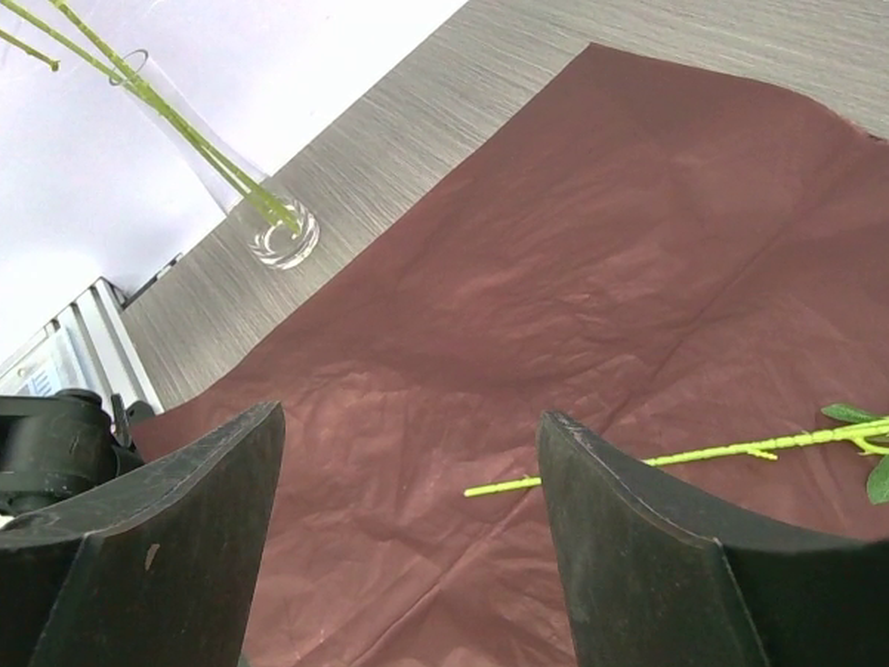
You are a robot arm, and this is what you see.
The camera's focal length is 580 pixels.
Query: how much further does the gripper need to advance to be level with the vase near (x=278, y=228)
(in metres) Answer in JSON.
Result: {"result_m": 0.363}
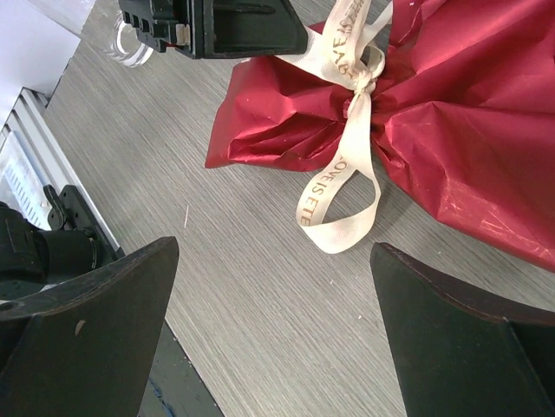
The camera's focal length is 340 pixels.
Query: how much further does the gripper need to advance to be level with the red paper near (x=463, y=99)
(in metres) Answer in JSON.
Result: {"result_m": 0.087}
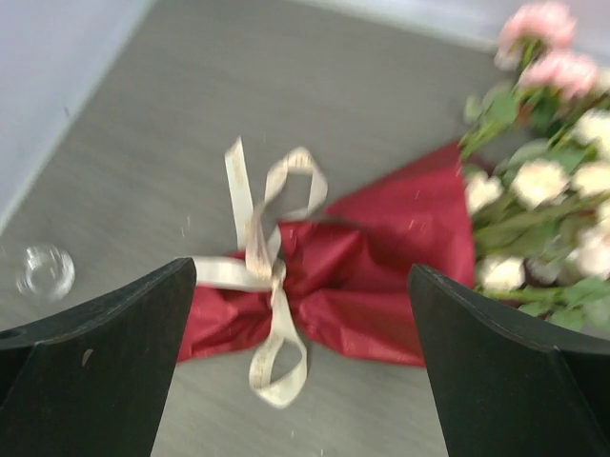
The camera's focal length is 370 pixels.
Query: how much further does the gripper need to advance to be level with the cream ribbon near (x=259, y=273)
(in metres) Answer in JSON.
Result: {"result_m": 0.118}
